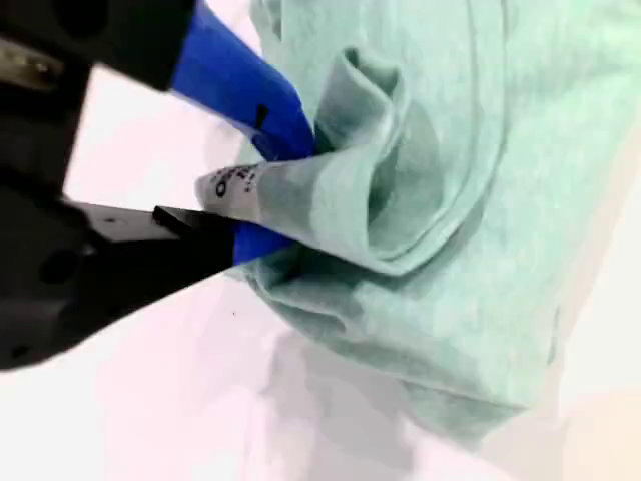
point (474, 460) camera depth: 10.0 cm
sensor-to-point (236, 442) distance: 14.4 cm
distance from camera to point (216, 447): 15.0 cm
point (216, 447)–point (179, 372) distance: 3.7 cm
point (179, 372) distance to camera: 17.0 cm
